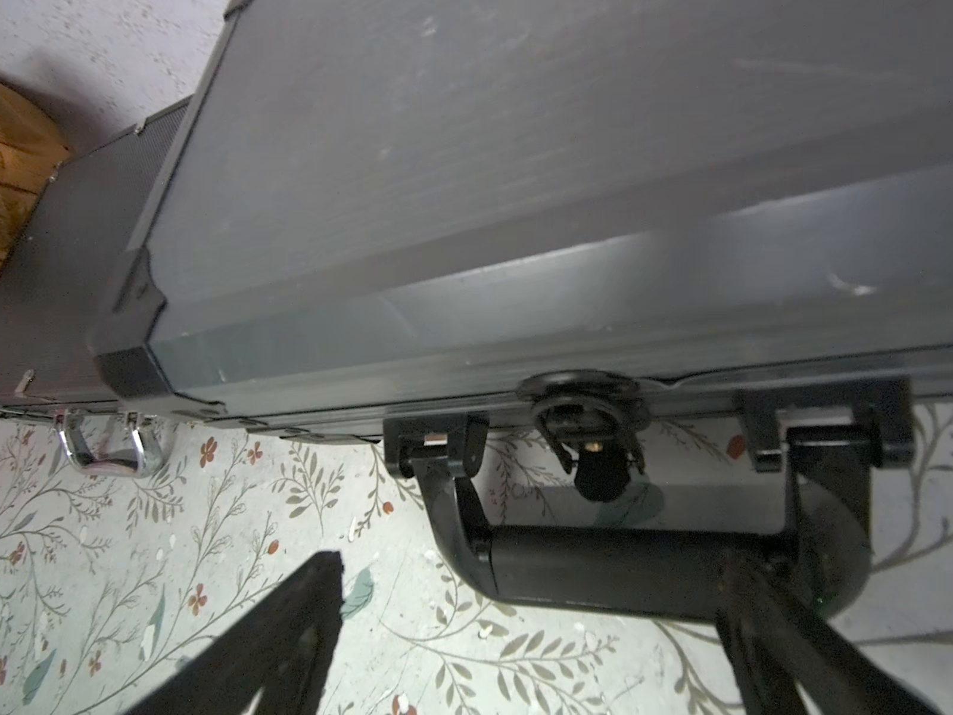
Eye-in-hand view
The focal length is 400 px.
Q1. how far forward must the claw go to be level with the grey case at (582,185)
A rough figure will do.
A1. About 2 cm

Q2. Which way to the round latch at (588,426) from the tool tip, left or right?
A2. Right

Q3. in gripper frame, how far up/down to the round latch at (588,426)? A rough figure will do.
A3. Up: 2 cm

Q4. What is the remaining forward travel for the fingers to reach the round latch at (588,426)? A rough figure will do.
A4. About 3 cm

